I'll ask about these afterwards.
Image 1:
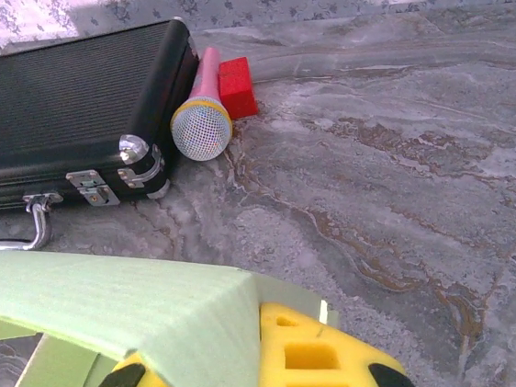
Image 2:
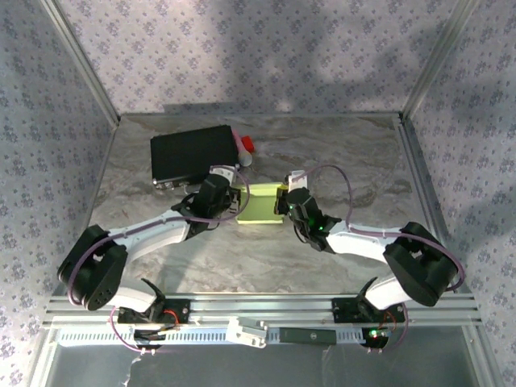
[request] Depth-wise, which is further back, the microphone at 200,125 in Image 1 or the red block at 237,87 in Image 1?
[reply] The red block
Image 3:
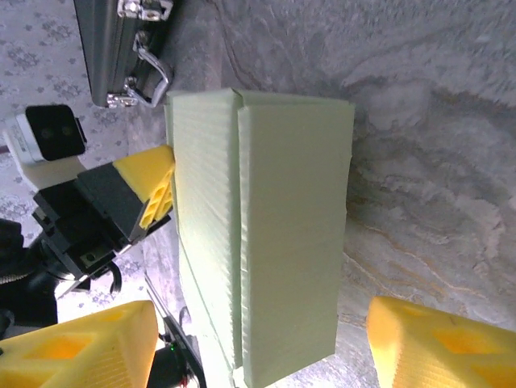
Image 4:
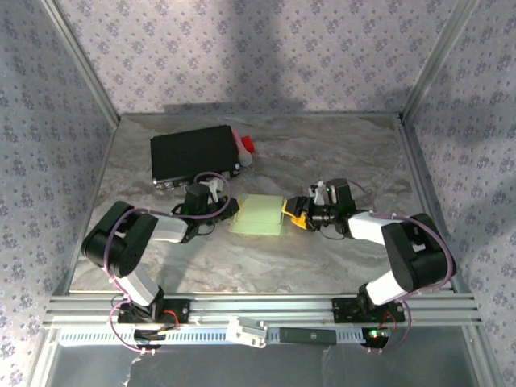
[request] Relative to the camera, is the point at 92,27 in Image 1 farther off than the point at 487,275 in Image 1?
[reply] Yes
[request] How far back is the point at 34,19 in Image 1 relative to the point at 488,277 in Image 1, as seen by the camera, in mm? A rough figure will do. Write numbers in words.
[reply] Three hundred seventy-seven millimetres
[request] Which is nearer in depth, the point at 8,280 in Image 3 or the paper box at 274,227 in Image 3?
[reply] The paper box at 274,227 in Image 3
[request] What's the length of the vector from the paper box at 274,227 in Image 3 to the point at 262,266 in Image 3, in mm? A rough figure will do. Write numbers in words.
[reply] Fourteen millimetres
